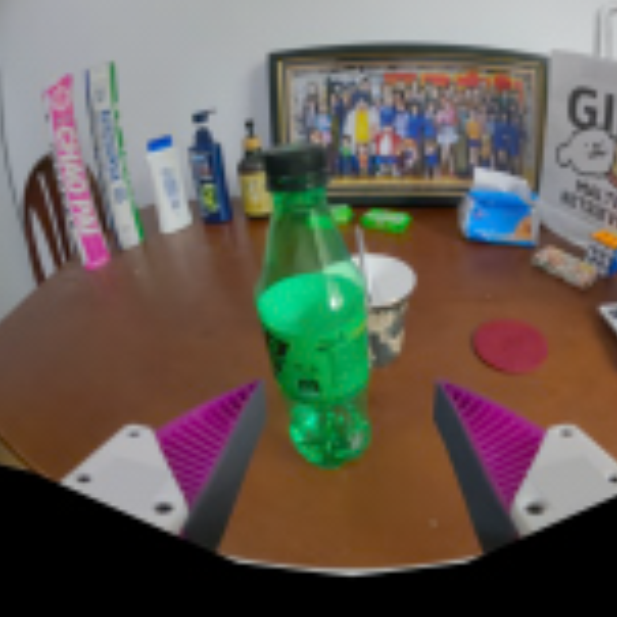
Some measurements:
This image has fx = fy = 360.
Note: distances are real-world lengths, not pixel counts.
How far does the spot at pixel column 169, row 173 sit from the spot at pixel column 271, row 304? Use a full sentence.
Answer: The distance from the spot at pixel column 271, row 304 to the spot at pixel column 169, row 173 is 618 millimeters.
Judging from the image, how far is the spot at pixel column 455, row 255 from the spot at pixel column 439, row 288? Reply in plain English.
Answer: Straight-line distance, the spot at pixel column 455, row 255 to the spot at pixel column 439, row 288: 104 millimeters.
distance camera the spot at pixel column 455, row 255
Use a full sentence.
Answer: Judging by eye, the spot at pixel column 455, row 255 is 539 millimeters from the camera.
